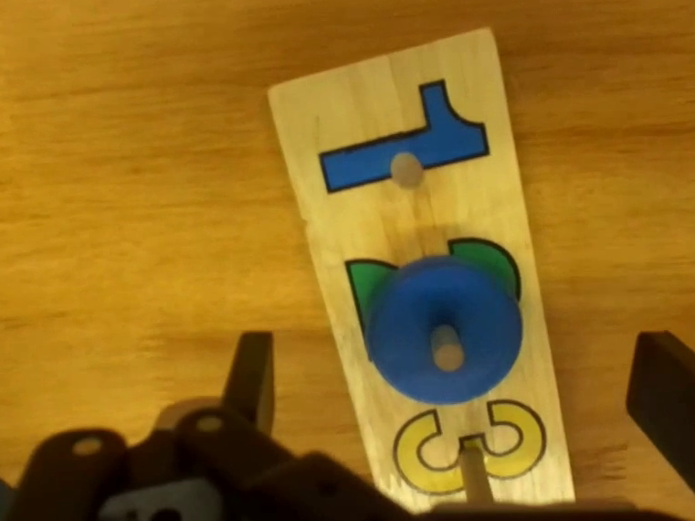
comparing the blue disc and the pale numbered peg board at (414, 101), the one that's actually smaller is the blue disc.
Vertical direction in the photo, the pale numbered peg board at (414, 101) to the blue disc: down.
